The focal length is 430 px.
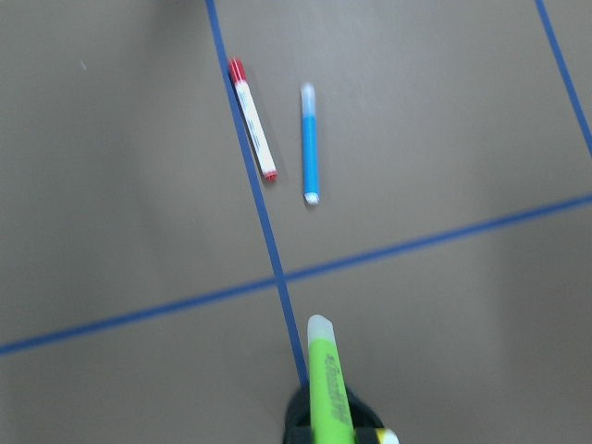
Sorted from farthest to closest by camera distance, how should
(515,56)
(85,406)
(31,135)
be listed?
1. (515,56)
2. (31,135)
3. (85,406)

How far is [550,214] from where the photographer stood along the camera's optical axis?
0.48 metres

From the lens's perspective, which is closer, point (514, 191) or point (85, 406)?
point (85, 406)

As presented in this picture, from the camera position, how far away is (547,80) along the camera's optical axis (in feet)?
1.63

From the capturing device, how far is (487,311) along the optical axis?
18.27 inches

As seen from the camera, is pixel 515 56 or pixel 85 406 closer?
pixel 85 406

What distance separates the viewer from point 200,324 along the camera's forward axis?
0.45 m

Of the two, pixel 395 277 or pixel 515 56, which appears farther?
pixel 515 56

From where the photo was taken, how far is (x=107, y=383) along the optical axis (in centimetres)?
44.1

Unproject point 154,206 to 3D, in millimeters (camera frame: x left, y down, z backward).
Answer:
(155, -15, -465)

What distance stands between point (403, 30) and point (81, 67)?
0.37m

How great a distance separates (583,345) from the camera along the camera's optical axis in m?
0.46

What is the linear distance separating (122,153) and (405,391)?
400mm

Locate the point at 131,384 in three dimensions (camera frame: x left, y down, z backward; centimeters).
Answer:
(17.0, 17.0, -44.2)

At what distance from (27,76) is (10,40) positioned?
4.8 centimetres

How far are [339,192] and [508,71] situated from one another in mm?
246

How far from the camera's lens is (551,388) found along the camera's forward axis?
0.46 meters

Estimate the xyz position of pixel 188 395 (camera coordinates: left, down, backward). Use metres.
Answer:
(0.112, 0.181, -0.442)

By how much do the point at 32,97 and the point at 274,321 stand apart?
0.36 m

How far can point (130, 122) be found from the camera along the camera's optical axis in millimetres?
475

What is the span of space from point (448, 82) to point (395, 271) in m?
0.23

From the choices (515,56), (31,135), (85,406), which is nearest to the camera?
(85,406)

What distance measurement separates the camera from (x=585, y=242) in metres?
0.48
